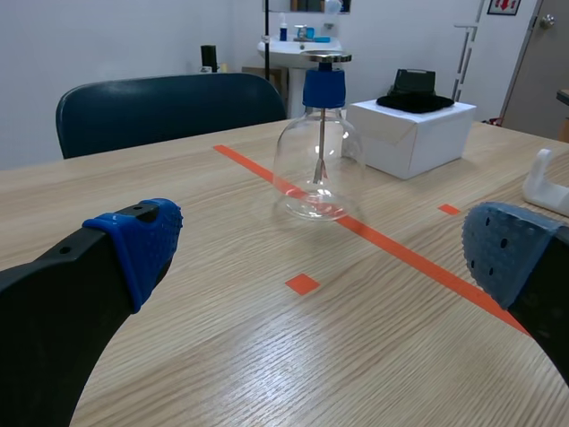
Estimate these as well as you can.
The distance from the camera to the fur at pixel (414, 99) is 49.9 cm.
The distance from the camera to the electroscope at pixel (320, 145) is 33.0 cm.
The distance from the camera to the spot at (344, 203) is 35.5 cm.
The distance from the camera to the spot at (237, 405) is 19.5 cm.
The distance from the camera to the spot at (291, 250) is 32.3 cm.
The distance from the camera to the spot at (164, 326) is 24.3 cm.
